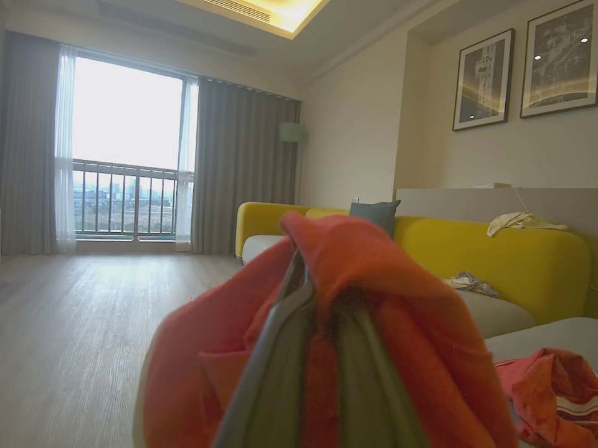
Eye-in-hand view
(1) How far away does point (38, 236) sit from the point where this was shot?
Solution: About 2776 millimetres.
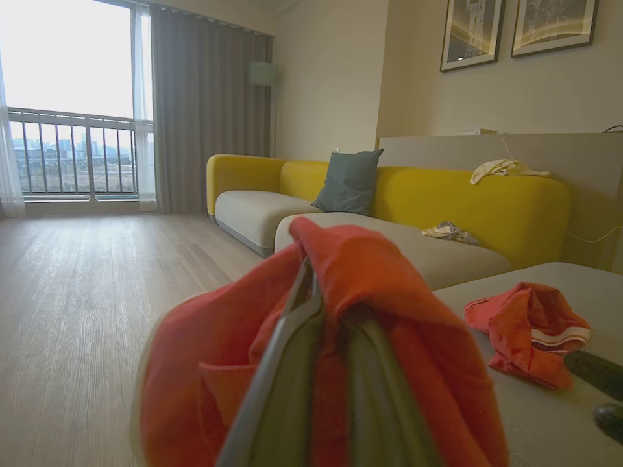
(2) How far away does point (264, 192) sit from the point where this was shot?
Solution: About 2500 millimetres.
